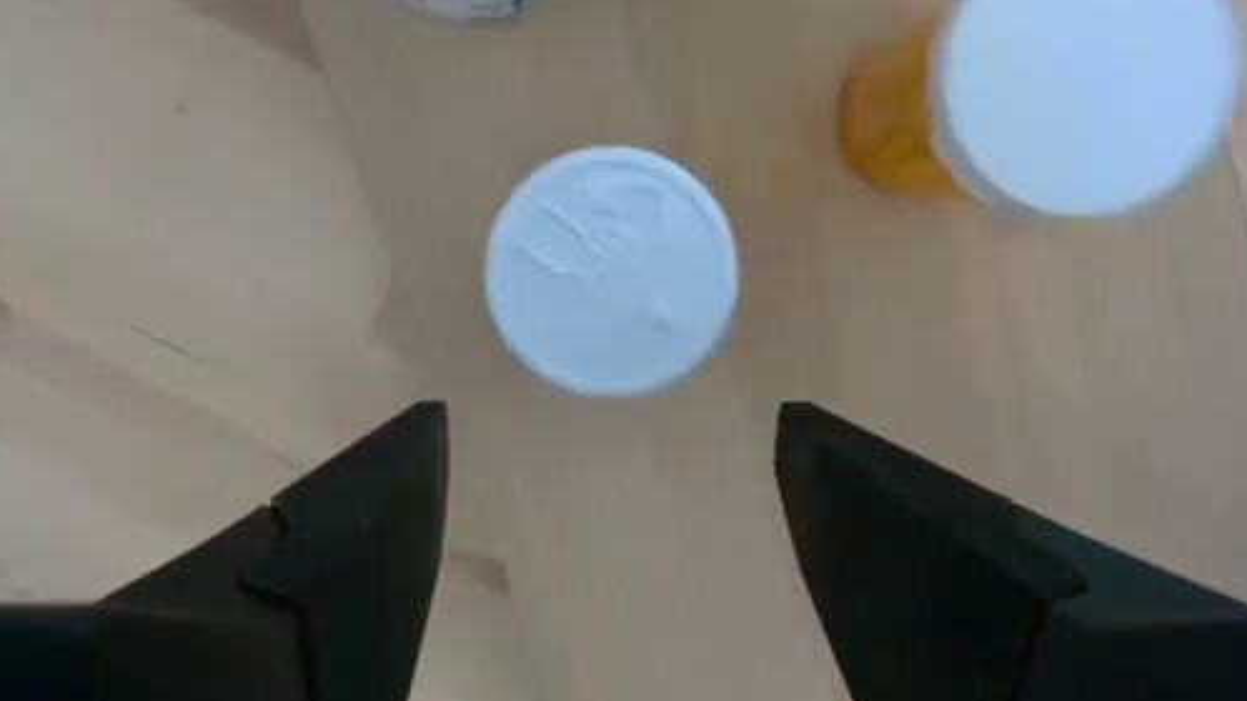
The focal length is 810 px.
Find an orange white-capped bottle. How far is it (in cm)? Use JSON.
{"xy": [1052, 81], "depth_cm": 12.5}
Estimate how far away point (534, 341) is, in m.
0.12
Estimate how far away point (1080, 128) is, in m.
0.13
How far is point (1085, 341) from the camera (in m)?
0.19
